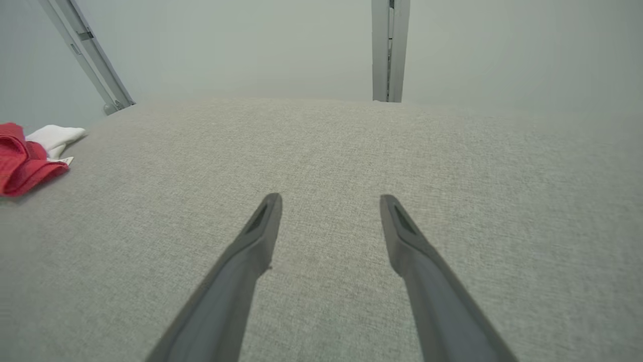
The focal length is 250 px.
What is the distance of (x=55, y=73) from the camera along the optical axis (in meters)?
0.759

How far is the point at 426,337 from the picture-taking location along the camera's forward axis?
0.064 m

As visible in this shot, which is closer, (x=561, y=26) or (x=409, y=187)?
(x=409, y=187)

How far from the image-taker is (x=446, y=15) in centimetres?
48.5

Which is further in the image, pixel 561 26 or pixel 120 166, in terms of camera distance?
pixel 561 26

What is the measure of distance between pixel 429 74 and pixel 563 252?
0.513 m

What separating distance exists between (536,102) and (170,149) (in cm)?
69.5

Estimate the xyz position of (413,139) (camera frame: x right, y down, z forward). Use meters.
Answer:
(0.095, -0.041, 0.255)

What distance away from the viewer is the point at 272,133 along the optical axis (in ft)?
0.982

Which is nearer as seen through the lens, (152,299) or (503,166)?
(152,299)

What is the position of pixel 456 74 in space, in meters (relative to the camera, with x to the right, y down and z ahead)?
(0.298, -0.231, 0.541)

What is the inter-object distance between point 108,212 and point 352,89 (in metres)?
0.571

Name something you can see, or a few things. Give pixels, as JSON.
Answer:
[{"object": "garment", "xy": [23, 169]}]

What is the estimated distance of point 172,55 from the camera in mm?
771

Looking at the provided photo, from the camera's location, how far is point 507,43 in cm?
47.5

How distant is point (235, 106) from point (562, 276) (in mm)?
420

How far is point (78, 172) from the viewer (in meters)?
0.303

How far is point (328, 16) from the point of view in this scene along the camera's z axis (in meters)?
0.560
